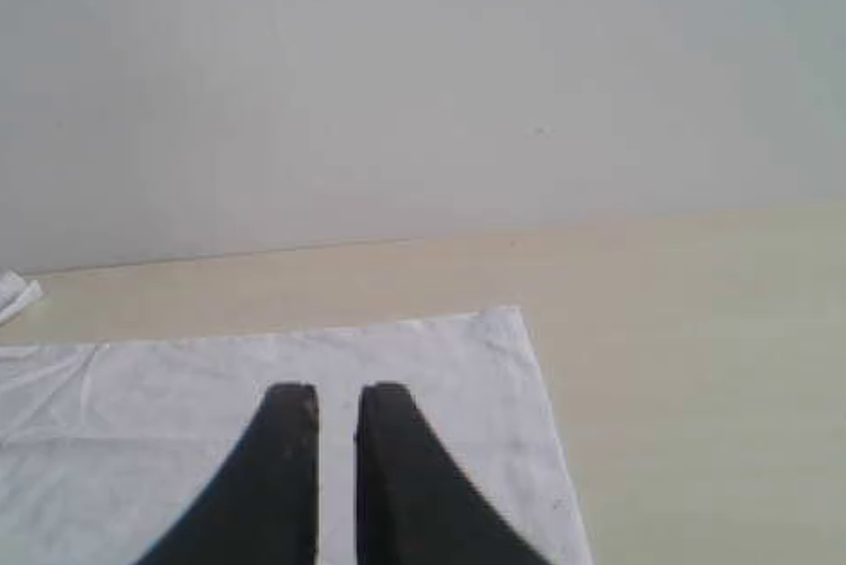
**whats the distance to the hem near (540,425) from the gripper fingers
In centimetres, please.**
approx. 37.0 centimetres

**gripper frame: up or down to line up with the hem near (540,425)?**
down

